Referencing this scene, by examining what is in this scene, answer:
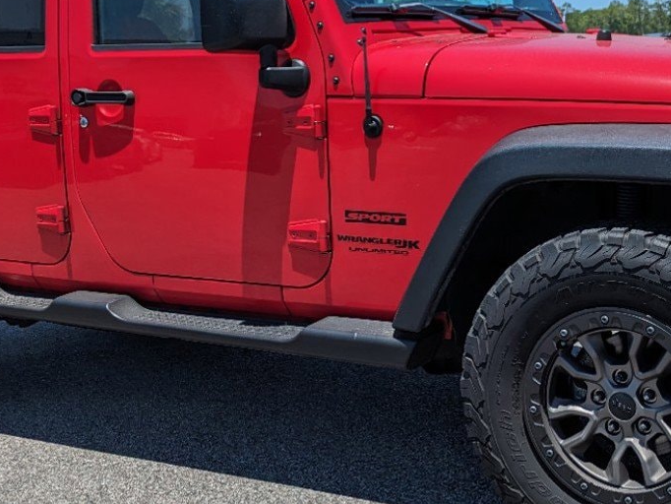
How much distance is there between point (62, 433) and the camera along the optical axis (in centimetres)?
459

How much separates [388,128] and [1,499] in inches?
69.3

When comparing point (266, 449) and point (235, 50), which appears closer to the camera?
point (235, 50)

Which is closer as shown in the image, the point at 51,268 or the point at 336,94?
the point at 336,94

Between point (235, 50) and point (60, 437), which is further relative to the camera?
point (60, 437)

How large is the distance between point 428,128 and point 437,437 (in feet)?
4.53

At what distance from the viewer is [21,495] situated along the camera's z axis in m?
3.98

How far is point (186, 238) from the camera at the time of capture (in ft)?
12.8

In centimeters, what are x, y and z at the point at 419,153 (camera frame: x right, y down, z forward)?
(24, -28, 335)

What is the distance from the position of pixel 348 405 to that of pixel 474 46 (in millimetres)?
1787

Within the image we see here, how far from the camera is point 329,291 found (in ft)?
11.9

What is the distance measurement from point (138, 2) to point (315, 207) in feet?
3.20

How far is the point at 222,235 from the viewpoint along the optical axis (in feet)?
12.5

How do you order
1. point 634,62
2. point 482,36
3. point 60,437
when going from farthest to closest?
1. point 60,437
2. point 482,36
3. point 634,62

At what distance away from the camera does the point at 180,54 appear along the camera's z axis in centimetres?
380

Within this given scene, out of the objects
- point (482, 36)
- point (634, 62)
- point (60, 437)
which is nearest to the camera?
point (634, 62)

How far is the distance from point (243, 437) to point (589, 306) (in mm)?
1750

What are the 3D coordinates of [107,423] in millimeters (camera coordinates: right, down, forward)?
(-865, 653, 4673)

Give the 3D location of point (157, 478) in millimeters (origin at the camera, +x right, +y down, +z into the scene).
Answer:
(-584, 748, 4046)

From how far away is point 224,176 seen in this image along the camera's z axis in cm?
374

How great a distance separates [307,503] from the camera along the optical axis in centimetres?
375

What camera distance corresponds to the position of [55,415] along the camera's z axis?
4820mm

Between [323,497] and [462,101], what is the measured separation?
1349mm
